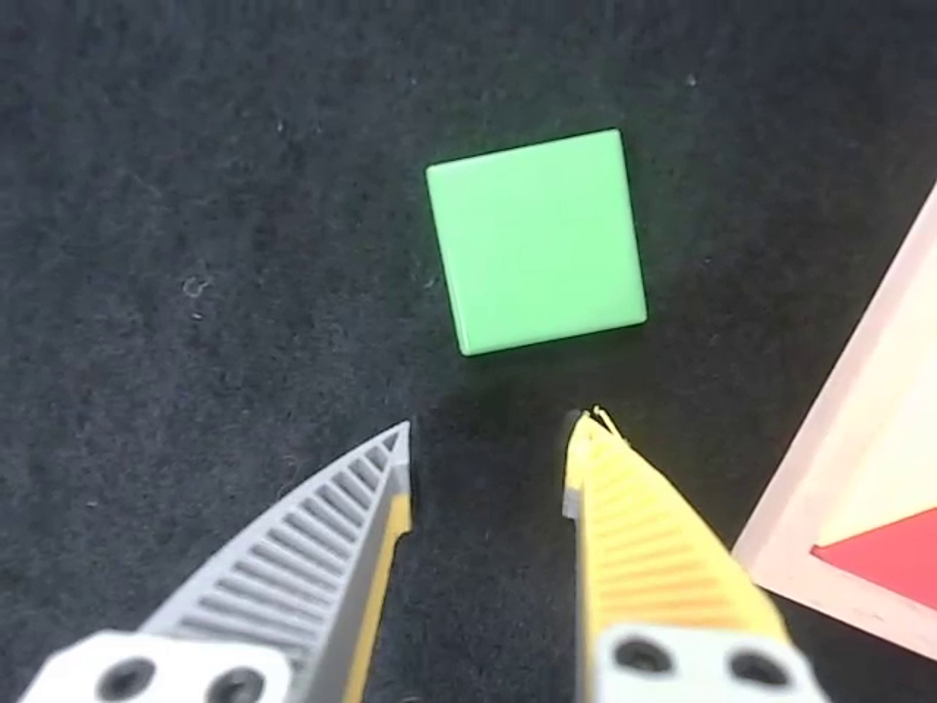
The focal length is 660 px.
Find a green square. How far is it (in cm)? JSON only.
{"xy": [536, 242], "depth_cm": 12.0}
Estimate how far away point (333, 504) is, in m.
0.103
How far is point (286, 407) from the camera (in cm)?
13.6
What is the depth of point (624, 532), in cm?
10.0
